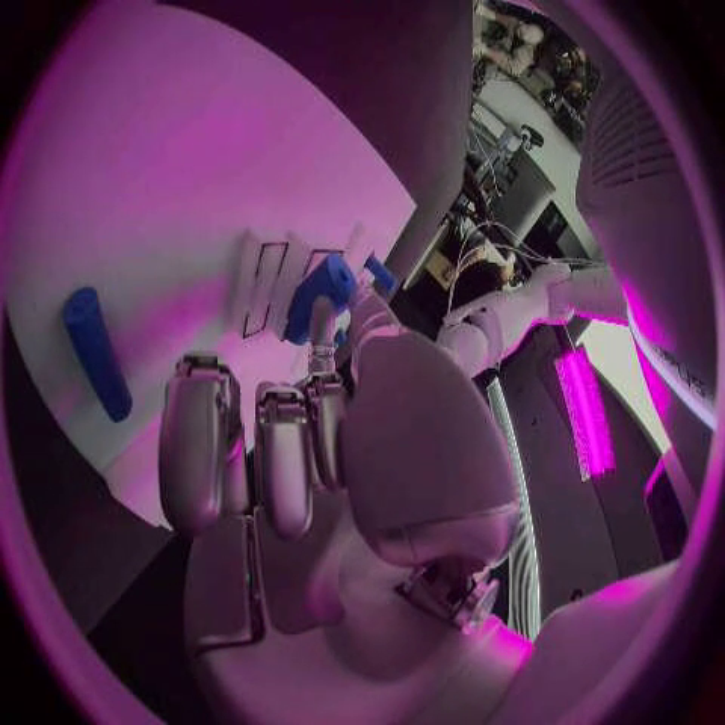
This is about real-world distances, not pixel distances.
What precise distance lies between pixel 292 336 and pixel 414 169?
0.682 feet

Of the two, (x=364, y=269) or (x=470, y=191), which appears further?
(x=470, y=191)

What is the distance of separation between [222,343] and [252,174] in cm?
8.8

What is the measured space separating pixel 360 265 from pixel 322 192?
12.1cm

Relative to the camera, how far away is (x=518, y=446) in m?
1.93

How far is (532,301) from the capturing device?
340 millimetres

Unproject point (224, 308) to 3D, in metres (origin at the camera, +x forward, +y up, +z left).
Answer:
(0.104, 0.025, 0.079)

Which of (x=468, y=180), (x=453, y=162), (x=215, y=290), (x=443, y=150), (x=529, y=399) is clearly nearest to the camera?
(x=215, y=290)

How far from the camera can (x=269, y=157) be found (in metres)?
0.07

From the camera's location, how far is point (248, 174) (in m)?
0.07

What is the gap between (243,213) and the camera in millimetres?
79

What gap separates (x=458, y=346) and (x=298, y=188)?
30.8 centimetres

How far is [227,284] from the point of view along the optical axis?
0.10m

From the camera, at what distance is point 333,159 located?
0.10 m

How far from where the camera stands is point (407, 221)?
11.26 inches

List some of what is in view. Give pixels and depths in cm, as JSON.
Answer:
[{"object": "blue peg", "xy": [313, 295], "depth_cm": 12.7}]

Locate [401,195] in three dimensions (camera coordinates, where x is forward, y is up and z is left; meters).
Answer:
(0.211, 0.160, -0.051)

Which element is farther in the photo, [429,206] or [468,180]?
[468,180]
